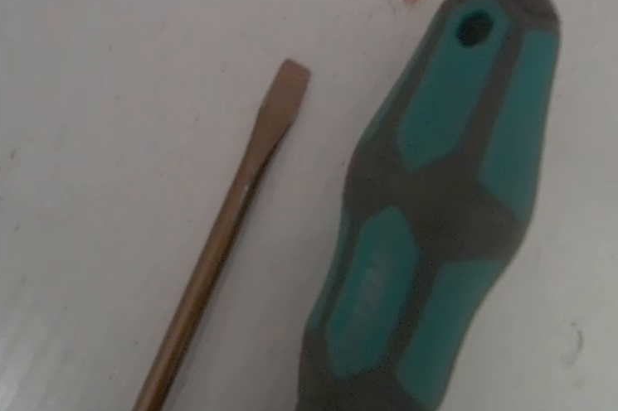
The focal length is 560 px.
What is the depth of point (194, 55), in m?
0.11
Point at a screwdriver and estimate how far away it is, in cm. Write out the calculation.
Pixel: (442, 174)
Edge pixels: (328, 273), (470, 322)
Span in pixels = sqrt((470 - 328)^2 + (322 - 273)^2) = 150 px
Real span: about 2.3 cm
Distance from the camera = focal length * real span / span in pixels = 560 * 2.3 / 150 = 8.6 cm
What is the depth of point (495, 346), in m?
0.11
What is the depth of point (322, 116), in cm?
10.8
